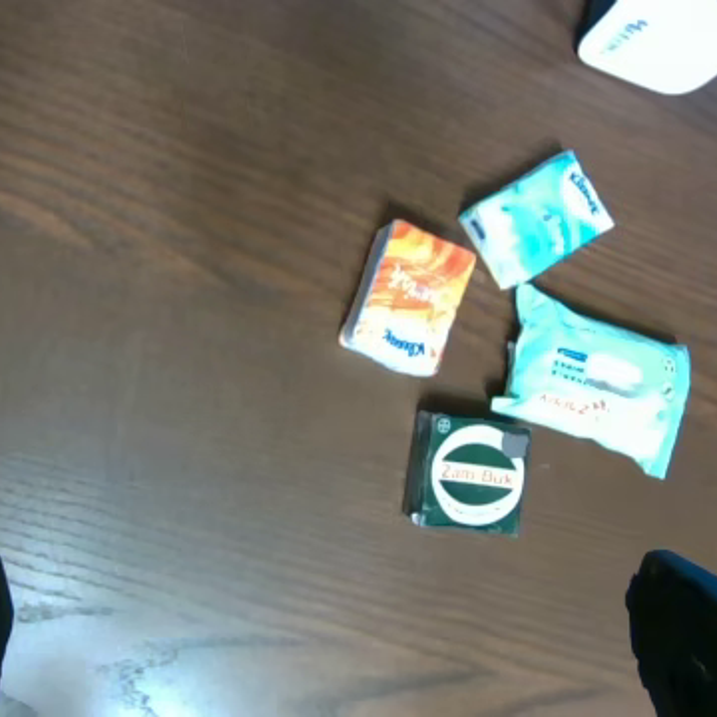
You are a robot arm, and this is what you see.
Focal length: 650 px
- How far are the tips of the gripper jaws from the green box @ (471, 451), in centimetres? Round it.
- The fingertips are 28 cm from the green box @ (471, 451).
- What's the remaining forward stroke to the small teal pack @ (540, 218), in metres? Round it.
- About 0.30 m along the axis.
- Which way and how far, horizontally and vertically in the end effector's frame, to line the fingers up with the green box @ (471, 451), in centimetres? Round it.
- The in-plane displacement from the gripper axis to the green box @ (471, 451) amounts to 9 cm to the right and 13 cm down.
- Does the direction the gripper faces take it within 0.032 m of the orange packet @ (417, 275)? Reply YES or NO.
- NO
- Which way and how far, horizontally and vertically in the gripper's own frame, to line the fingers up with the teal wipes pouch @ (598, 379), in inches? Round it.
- To line the gripper up with the teal wipes pouch @ (598, 379) in its own frame, it should move 6 in to the right and 4 in down.
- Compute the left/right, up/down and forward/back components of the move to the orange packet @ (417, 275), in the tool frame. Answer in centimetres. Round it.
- The hand-frame displacement from the fingertips to the orange packet @ (417, 275) is 6 cm to the right, 4 cm down and 26 cm forward.
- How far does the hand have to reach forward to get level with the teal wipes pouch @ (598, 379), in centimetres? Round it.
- Around 26 cm forward.
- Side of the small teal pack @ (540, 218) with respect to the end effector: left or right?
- Hmm, right.
